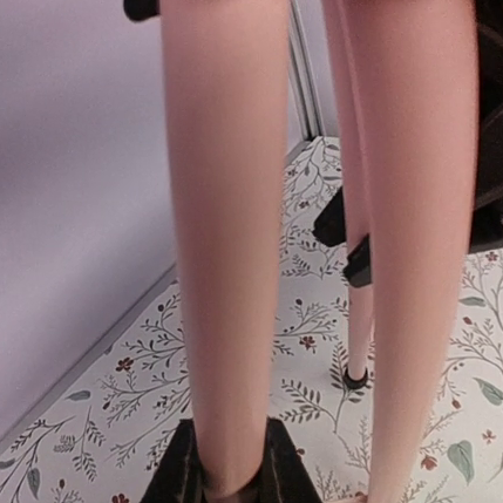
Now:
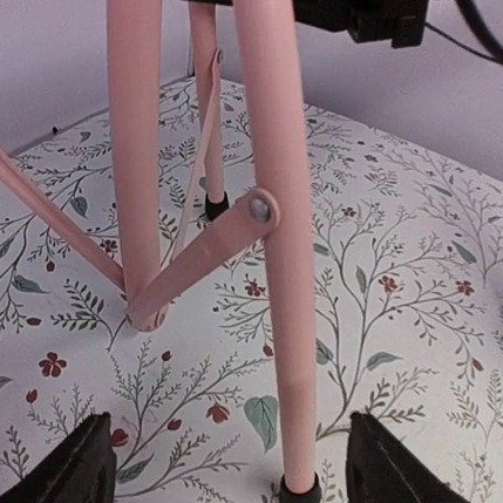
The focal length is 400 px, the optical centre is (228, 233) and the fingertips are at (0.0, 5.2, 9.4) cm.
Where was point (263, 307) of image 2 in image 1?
[445, 368]
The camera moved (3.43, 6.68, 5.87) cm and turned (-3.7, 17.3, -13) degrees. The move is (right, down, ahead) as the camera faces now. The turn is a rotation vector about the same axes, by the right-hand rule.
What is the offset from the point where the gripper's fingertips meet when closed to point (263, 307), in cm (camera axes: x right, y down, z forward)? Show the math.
Match in image 1: (445, 368)
Lens distortion: too large to triangulate
Depth by eye ~ 26.3 cm
Right of the camera = (x - centre x) * depth / focal length = (263 - 228) * 26.3 / 400 = 2.3 cm
Down from the camera = (y - centre y) * depth / focal length = (307 - 233) * 26.3 / 400 = 4.9 cm
Offset = (right, down, depth) - fingertips = (2.3, 4.9, 26.3) - (0.0, 5.2, 9.4) = (2.3, -0.3, 16.9) cm
Between the fingers? no
